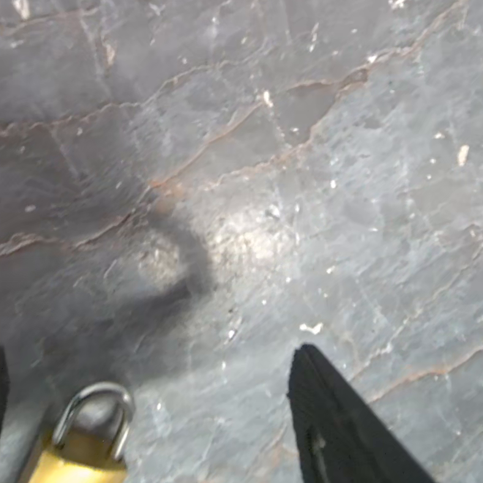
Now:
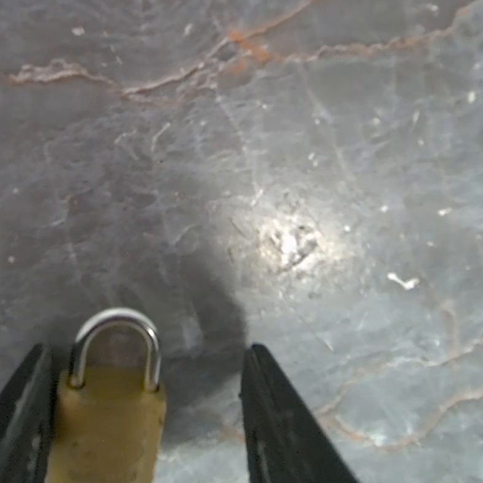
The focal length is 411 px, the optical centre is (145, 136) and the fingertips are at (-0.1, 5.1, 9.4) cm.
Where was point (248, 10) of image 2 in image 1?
[162, 161]
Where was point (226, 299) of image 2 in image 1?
[183, 381]
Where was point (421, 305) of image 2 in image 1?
[328, 342]
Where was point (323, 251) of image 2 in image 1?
[250, 323]
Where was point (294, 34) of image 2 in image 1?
[199, 171]
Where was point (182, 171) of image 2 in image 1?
[132, 294]
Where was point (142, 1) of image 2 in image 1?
[78, 174]
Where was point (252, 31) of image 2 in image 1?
[168, 176]
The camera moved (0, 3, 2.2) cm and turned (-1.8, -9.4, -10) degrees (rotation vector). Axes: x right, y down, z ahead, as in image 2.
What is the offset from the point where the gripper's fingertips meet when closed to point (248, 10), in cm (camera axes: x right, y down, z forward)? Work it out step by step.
In image 1: (162, 161)
Lens distortion: small
With the camera's turn undone = (162, 161) rotated by (1.8, 9.4, 10) degrees = (227, 157)
Shift in y = 157 − 10 = 147 px
Pixels from centre = 157 − 136 = 21 px
Depth = (focal length × move down − pixels from centre × move ahead) / shift = (411 × 3 − 21 × 2.2) / 147 = (1233 − 46.2) / 147 = 1186.8 / 147 = 8.1 cm
Right of the camera ≈ 2.0 cm
Down from the camera ≈ -2.3 cm
Offset = (right, down, depth) − fingertips = (2.0, -2.3, 8.1) − (-0.1, 5.1, 9.4) = (2.1, -7.4, -1.3) cm
Between the fingers? no
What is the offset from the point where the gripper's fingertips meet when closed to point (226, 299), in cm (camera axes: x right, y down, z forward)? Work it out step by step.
In image 1: (183, 381)
Lens distortion: small, but non-square pixels can throw off triangulation
Estimated depth ≈ 9.8 cm
Right of the camera ≈ 1.9 cm
Down from the camera ≈ 3.6 cm
Offset = (right, down, depth) − fingertips = (1.9, 3.6, 9.8) − (-0.1, 5.1, 9.4) = (2.0, -1.5, 0.4) cm
Between the fingers? maybe
